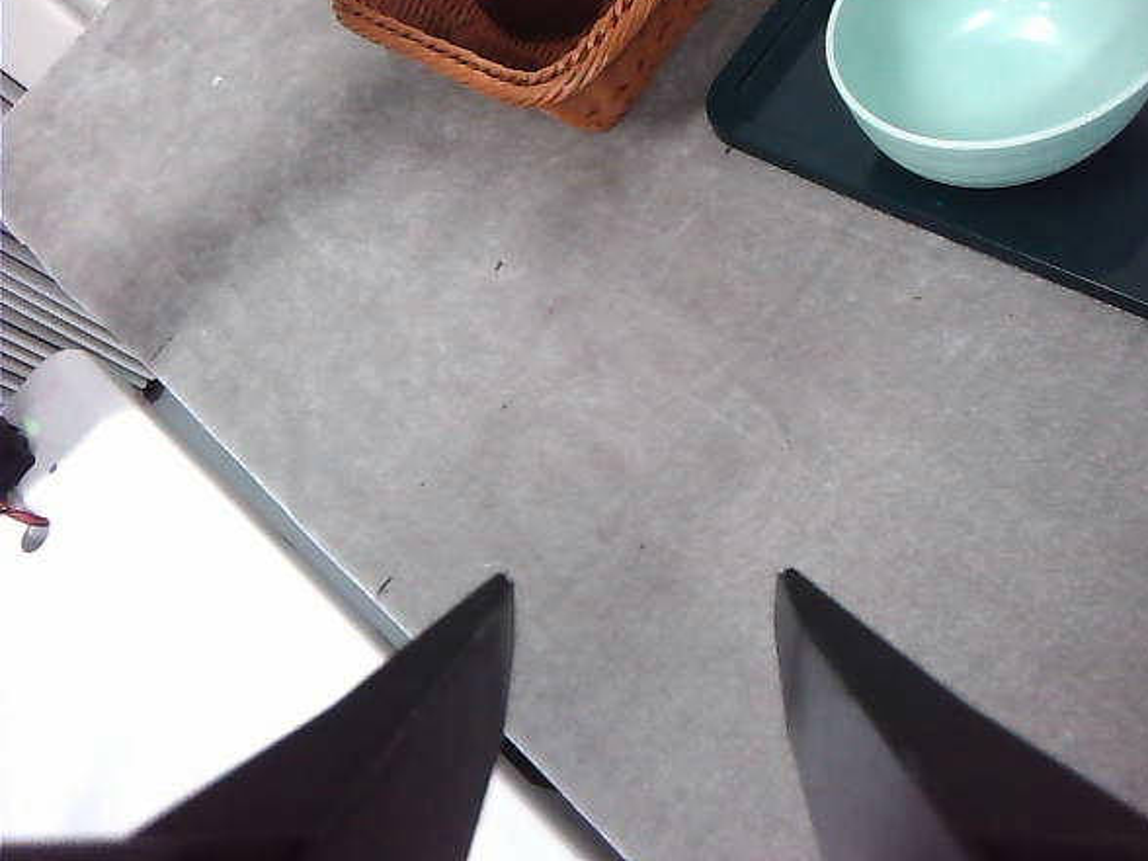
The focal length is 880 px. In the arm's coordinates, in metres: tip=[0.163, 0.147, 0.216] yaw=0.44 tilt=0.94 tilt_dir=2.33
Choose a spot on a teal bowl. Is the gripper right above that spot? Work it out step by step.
Teal bowl: at (996, 49)
Going straight down, the gripper lands at: (880, 761)
Offset right in the picture ≈ 0.083 m
Offset up in the picture ≈ 0.266 m
Picture right, in the arm's axes = (cos(yaw), sin(yaw)) = (cos(0.44), sin(0.44)) = (0.905, 0.426)
Picture up, in the arm's axes = (-sin(yaw), cos(yaw)) = (-0.426, 0.905)
Move = offset right × picture right + offset up × picture up = 0.083 × (0.905, 0.426) + 0.266 × (-0.426, 0.905) = (-0.038, 0.276) m
New position = tip + move = (0.163, 0.147) + (-0.038, 0.276) = (0.125, 0.423) m
Length of the move = √((-0.038)² + 0.276²) = 0.279 m
Lined up (within 0.02 m)? 0.279 ≥ 0.02, so no
